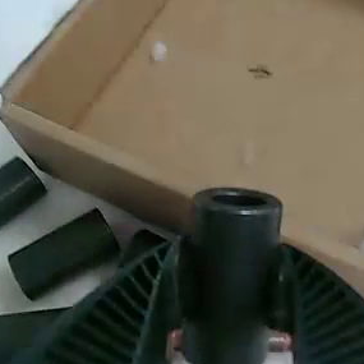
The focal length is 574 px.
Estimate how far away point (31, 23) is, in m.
0.28
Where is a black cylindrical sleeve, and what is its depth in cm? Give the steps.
Position in the image: (233, 228)
Endpoints: (179, 274), (271, 287)
Span in pixels = √((271 - 179)² + (287 - 274)²) = 93 px
Real span ≈ 2.1 cm
Distance from the camera = focal length · real span / span in pixels = 574 · 2.1 / 93 = 13.0 cm
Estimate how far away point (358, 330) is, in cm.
10.0
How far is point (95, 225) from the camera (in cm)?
20.4
